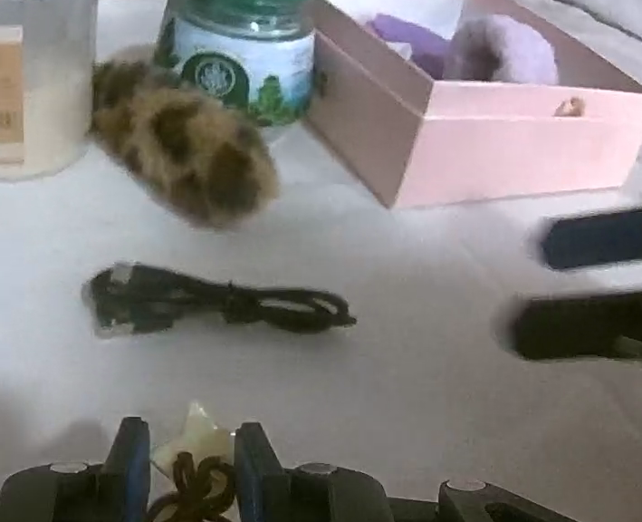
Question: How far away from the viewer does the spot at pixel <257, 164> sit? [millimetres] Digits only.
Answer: 259

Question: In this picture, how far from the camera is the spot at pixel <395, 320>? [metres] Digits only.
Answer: 0.265

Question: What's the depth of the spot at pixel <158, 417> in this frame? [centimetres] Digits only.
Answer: 20.2

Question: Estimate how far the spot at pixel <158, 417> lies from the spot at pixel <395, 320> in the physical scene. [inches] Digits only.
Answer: 4.1

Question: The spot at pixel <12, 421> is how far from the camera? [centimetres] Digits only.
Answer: 18.5

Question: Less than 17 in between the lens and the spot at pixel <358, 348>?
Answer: yep

